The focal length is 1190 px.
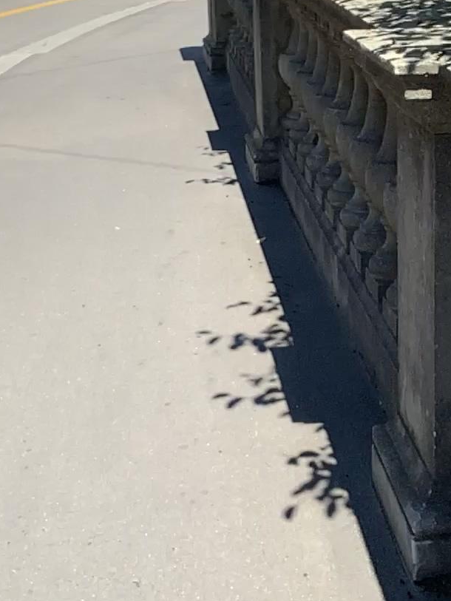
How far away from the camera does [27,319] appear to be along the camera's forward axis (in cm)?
397

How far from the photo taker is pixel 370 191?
331 centimetres

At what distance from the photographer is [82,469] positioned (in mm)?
2957

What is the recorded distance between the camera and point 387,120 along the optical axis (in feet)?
8.68

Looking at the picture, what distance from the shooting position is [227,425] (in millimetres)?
3164

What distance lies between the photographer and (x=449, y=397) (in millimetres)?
2384

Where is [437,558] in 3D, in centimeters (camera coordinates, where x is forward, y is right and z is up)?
(235, 42, -50)

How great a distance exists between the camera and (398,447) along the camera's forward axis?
263 cm

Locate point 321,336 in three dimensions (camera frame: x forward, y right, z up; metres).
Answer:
(3.72, 0.30, -0.11)

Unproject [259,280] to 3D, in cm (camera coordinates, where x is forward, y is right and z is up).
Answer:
(427, 13, 7)

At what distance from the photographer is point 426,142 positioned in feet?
7.53

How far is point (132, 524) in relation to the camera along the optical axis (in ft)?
8.83
